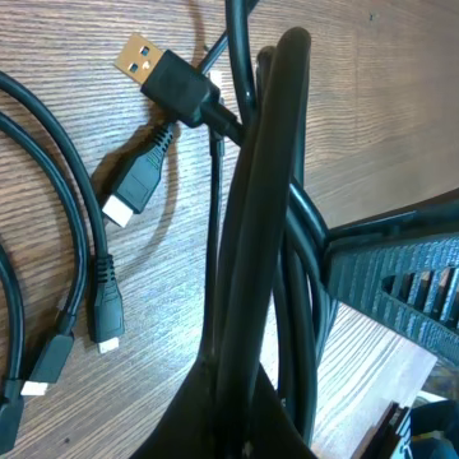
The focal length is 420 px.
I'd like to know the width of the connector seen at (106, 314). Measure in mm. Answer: Just about 14 millimeters.
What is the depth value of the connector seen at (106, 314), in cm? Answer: I'd say 18.3 centimeters.
